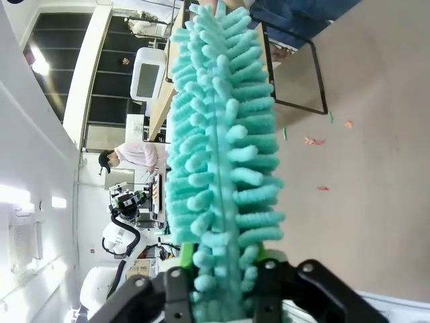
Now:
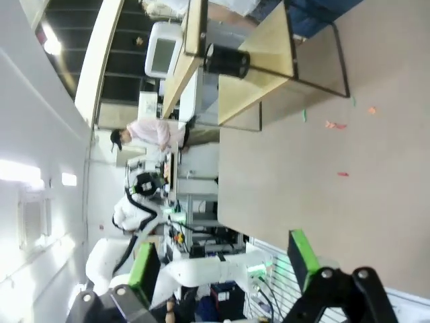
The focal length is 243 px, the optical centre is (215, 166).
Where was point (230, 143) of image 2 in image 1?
hidden
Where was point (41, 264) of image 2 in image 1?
[34, 287]
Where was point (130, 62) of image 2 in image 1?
[116, 82]
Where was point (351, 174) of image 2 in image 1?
[331, 188]
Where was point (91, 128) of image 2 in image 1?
[79, 151]
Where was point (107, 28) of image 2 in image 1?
[93, 50]
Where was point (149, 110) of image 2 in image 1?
[136, 131]
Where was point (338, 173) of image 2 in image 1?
[318, 187]
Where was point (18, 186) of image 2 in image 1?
[8, 209]
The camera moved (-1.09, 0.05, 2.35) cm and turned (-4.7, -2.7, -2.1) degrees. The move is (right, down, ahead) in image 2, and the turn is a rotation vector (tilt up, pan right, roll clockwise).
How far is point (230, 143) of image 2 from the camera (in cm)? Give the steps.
Same point in image 1: hidden, so can't triangulate
Depth: about 108.5 cm
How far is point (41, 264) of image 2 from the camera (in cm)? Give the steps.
Same point in image 1: (34, 287)
Lens distortion: too large to triangulate
Depth: about 264.1 cm
